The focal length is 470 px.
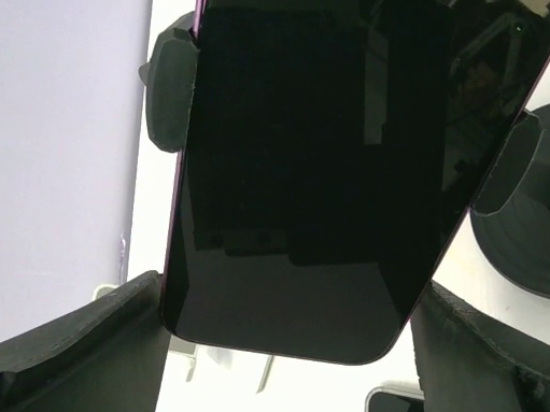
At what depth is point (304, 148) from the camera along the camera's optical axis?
102mm

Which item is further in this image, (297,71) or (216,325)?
(216,325)

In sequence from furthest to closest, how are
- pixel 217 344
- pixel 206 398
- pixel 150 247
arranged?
pixel 150 247
pixel 206 398
pixel 217 344

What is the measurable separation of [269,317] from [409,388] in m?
0.224

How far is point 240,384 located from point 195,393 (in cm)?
8.2

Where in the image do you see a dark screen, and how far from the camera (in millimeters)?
[316,171], 104 millimeters

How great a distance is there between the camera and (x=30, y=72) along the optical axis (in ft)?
1.943

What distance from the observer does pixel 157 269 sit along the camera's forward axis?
570 millimetres

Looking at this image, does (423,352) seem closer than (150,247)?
Yes

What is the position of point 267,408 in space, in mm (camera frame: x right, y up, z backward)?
(-6, -177, -400)

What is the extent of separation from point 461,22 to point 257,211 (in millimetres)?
58

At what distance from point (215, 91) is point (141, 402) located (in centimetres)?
7.9

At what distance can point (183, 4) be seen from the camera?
2.058 ft

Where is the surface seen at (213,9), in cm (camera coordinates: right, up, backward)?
(-1.1, 3.7, -9.1)

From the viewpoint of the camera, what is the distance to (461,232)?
0.298m

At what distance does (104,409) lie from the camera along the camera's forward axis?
9.8 centimetres

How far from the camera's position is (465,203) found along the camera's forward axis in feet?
0.349

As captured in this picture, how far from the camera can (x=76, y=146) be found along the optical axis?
0.620 m
